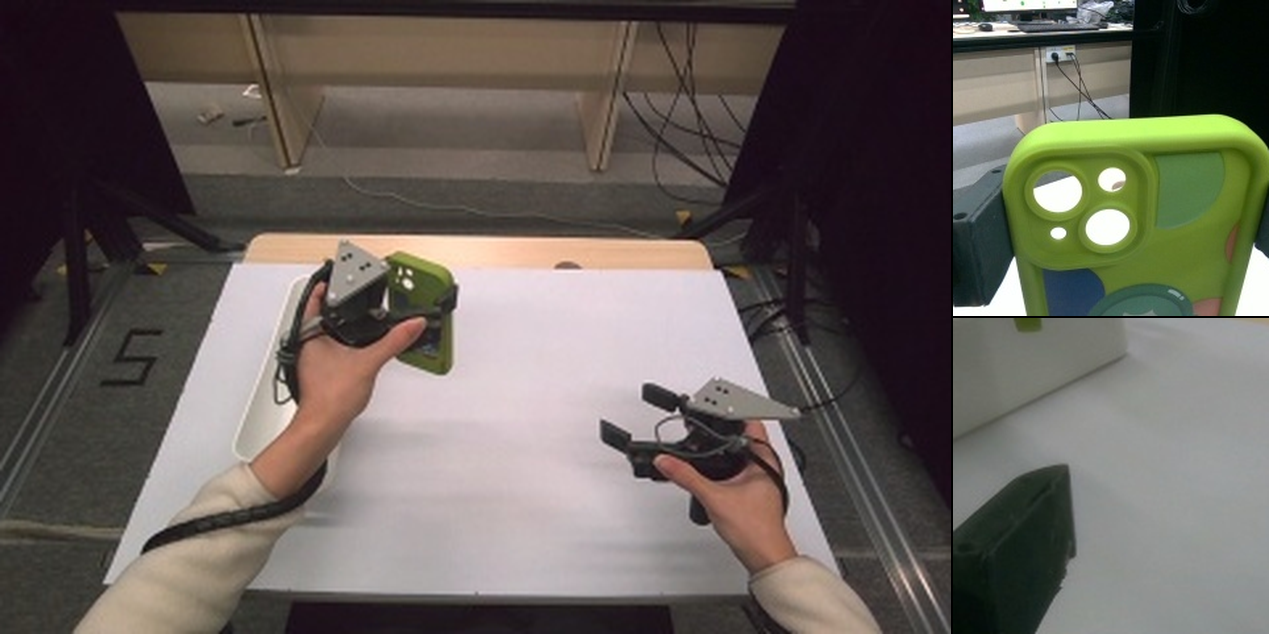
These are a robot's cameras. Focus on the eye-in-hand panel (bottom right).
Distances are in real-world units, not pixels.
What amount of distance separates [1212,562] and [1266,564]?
2.9cm

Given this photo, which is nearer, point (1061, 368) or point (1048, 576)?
point (1048, 576)

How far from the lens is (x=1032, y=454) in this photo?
35.8cm

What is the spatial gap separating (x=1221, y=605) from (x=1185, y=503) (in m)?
0.078

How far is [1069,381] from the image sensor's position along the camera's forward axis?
17.25 inches

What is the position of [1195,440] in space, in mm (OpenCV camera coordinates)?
(64, -27, 319)

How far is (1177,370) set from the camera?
415 millimetres

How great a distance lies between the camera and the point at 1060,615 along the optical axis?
23.3cm

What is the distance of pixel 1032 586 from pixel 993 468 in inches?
11.26

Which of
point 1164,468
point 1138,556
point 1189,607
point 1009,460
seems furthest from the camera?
point 1009,460

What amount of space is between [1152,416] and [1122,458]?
0.055m

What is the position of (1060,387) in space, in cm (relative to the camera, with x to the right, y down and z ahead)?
(-4.8, -8.8, 43.8)

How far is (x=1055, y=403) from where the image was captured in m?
0.417

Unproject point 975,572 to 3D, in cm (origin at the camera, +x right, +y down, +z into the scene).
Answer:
(-1.9, 1.4, 6.9)

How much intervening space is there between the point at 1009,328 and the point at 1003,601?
348 millimetres

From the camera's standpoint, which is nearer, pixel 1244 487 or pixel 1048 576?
pixel 1048 576

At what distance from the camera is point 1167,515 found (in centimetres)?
26.7

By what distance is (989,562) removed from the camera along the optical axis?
6.9cm

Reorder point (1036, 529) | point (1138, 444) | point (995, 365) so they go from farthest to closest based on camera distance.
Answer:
point (995, 365)
point (1138, 444)
point (1036, 529)

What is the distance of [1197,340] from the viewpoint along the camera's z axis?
18.06 inches

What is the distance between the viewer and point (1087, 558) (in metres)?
0.258

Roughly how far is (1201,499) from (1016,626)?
0.673 feet

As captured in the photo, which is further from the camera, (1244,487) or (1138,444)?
(1138,444)
